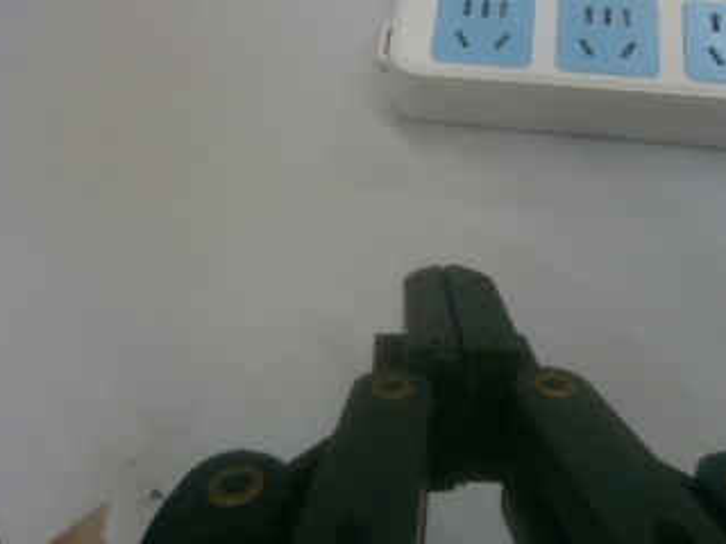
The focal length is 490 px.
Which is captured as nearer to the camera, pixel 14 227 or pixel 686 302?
pixel 686 302

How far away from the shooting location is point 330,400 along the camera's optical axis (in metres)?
0.165

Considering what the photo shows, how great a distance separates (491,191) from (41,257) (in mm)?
172

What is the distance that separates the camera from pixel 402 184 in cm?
18.7

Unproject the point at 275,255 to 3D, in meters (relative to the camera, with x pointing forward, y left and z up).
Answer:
(0.184, 0.032, 0.006)

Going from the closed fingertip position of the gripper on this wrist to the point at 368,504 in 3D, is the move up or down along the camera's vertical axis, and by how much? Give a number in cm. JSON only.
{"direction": "down", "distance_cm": 1.8}

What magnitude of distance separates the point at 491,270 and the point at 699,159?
91 mm

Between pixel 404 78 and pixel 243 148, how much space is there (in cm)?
7.1

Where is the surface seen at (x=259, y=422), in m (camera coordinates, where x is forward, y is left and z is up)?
(0.166, 0.034, -0.050)

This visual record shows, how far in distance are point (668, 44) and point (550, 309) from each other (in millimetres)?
98

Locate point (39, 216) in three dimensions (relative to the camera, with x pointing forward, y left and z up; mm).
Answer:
(202, 126, 22)

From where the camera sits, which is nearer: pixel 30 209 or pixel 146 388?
pixel 146 388

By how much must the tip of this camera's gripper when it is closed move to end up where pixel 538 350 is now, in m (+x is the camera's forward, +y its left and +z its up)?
(0.049, -0.042, -0.020)

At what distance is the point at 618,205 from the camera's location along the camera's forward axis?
0.568ft

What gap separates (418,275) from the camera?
11.6cm

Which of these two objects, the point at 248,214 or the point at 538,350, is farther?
the point at 248,214

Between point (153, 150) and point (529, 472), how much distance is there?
0.192 metres

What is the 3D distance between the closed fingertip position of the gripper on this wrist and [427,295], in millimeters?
12

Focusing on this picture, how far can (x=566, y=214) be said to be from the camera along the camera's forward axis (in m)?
0.175

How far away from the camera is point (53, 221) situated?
0.657 feet

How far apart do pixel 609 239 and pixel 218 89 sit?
167mm

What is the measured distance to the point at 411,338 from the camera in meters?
0.085

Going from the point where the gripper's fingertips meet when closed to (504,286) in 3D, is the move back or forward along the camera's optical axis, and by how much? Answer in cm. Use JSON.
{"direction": "forward", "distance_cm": 5.8}

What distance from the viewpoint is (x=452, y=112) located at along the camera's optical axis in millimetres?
183

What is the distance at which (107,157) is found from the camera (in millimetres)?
207
